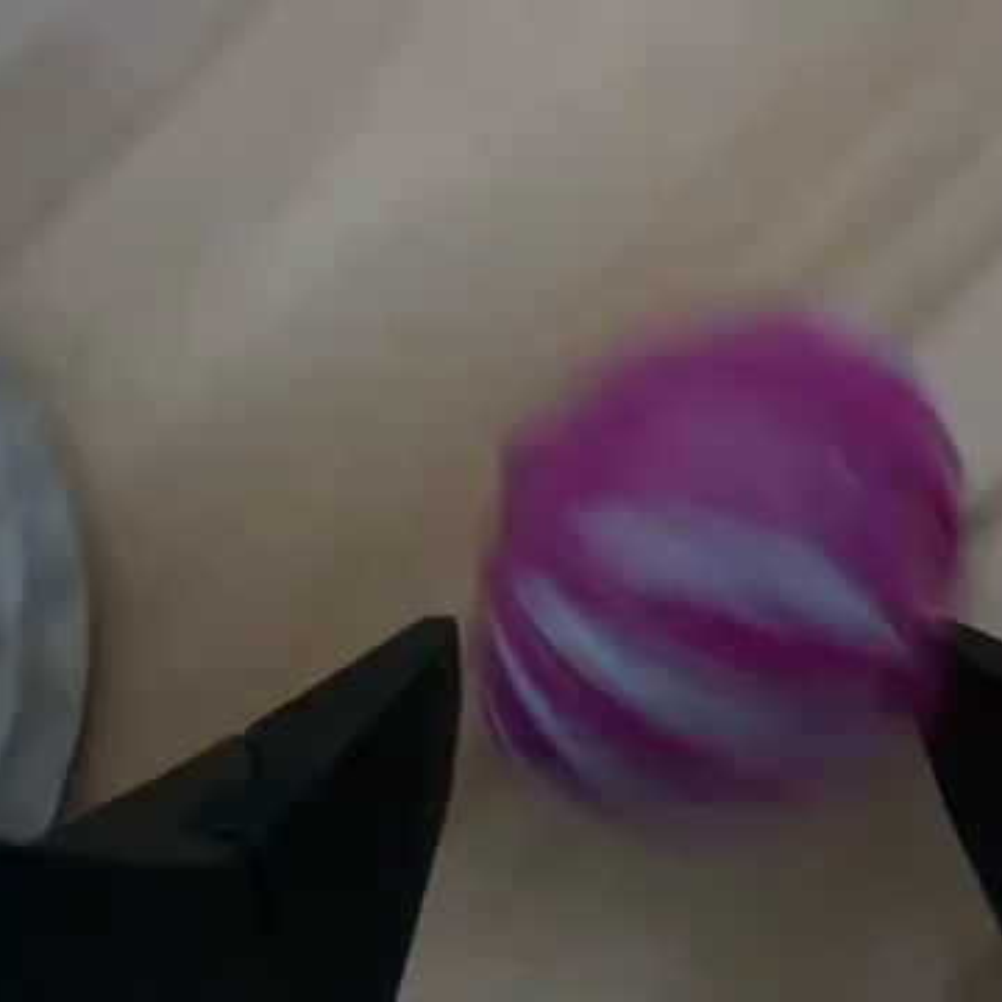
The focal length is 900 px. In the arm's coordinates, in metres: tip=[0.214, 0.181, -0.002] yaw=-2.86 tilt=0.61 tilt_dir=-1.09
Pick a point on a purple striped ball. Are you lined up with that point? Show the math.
Purple striped ball: pixel (716, 599)
Spot straight below the gripper: (690, 666)
Error right in the picture ≈ 0.004 m
Error up in the picture ≈ 0.005 m
Picture right, in the arm's axes = (cos(yaw), sin(yaw)) = (cos(-2.86), sin(-2.86)) = (-0.961, -0.278)
Picture up, in the arm's axes = (-sin(yaw), cos(yaw)) = (0.278, -0.961)
Move = error right * picture right + error up * picture up = 0.004 * (-0.961, -0.278) + 0.005 * (0.278, -0.961) = (-0.002, -0.006) m
New position = tip + move = (0.214, 0.181) + (-0.002, -0.006) = (0.212, 0.175) m
Length of the move = sqrt((-0.002)^2 + (-0.006)^2) = 0.006 m
Lined up (within 0.02 m)? 0.006 < 0.02, so yes
